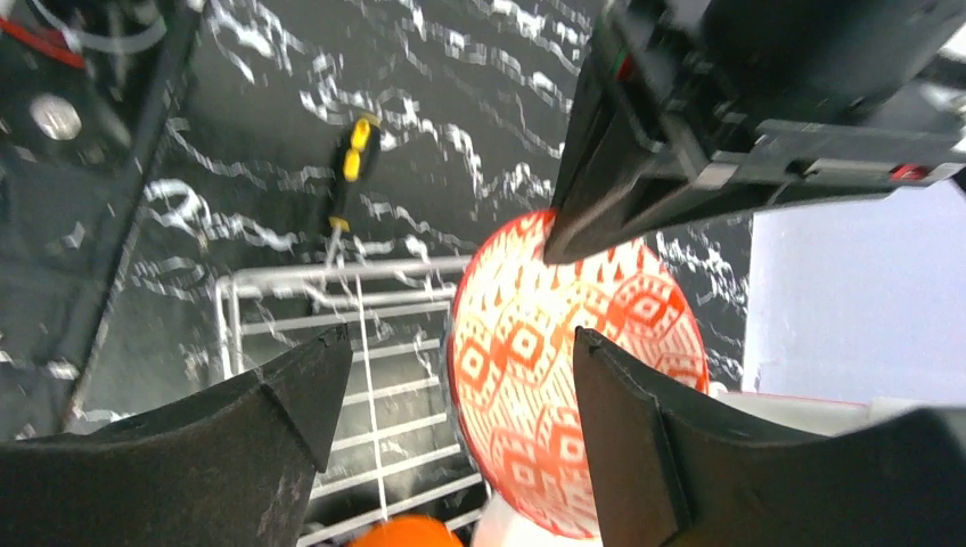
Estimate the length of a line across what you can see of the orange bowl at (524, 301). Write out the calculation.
True size ~ 11.1 cm
Edges: (481, 469), (647, 247)
Size in the image = sqrt((647 - 481)**2 + (469 - 247)**2) = 277 px
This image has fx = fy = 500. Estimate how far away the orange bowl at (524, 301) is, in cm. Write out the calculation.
Distance from the camera = focal length * true size / size in the image = 500 * 11.1 / 277 = 20.0 cm
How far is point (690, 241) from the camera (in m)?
0.625
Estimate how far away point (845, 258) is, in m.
0.634
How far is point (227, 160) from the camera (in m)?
0.326
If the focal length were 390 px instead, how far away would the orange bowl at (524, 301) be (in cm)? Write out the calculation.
Distance from the camera = focal length * true size / size in the image = 390 * 11.1 / 277 = 15.6 cm
